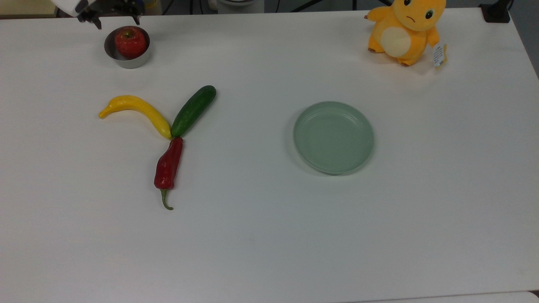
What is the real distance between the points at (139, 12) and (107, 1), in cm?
10.0
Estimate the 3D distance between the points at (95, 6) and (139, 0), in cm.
10.8
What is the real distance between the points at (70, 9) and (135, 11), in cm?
18.4
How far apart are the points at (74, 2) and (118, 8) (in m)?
0.139
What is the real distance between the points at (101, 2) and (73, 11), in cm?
7.2
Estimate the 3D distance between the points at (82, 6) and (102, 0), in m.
0.050
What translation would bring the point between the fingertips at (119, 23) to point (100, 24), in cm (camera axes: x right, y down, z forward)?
-4.3, 0.7, -1.1
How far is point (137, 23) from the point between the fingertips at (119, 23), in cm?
4.8
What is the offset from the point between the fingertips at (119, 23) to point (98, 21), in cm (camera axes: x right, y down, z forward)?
-4.2, 0.4, -2.2
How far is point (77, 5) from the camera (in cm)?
72.6
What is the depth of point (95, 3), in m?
0.780
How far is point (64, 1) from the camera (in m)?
0.724
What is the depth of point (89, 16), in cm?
87.7
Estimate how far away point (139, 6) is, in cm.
85.7
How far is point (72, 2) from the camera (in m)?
0.723
